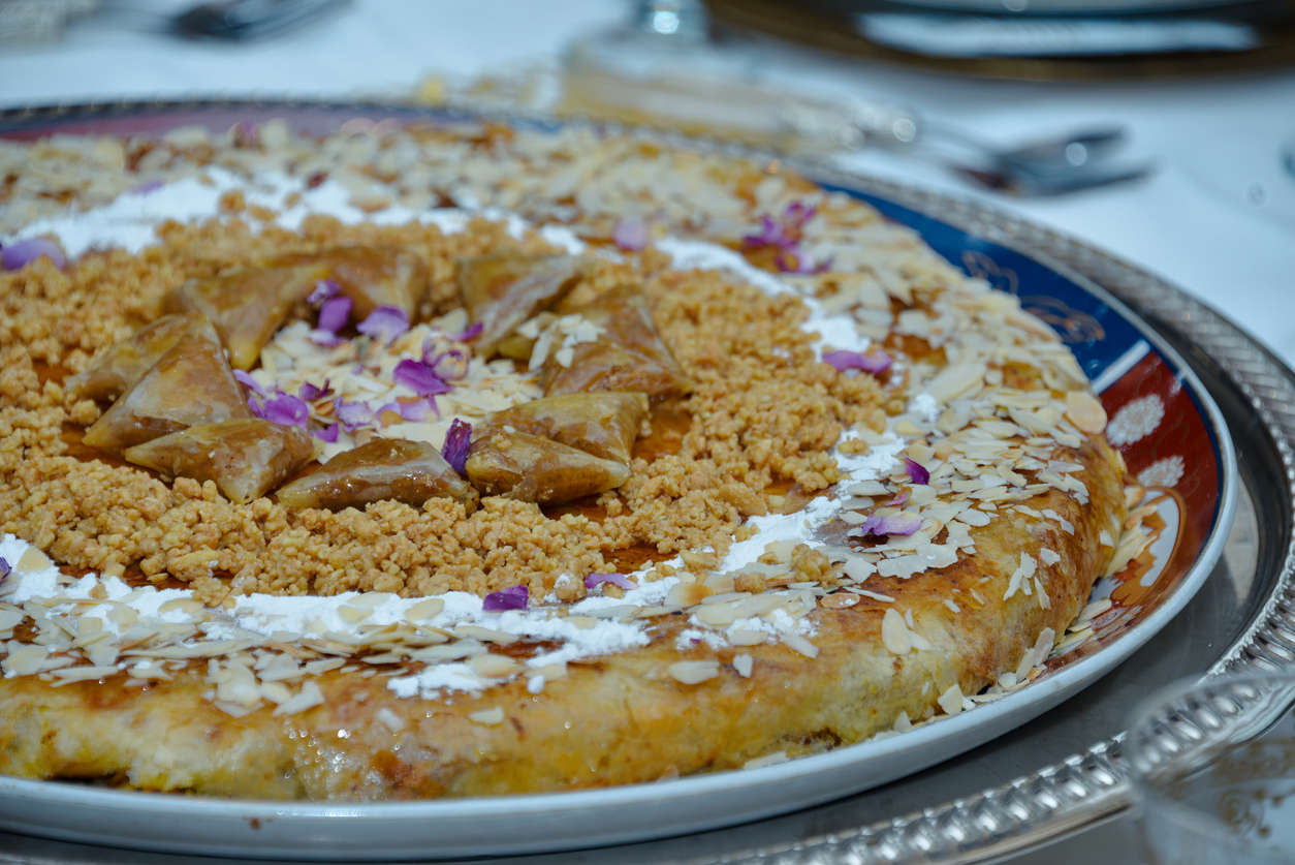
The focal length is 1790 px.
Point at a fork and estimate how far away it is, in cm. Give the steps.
Location: (815, 120)
Edges: (566, 67), (1146, 172)
Span in the image = √((1146 - 566)² + (172 - 67)²) = 589 px
Real span ≈ 18.5 cm
Depth = focal length × real span / span in the image = 1790 × 18.5 / 589 = 56.2 cm
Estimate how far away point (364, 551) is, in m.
0.327
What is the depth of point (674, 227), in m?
0.436
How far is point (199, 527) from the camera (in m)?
0.330
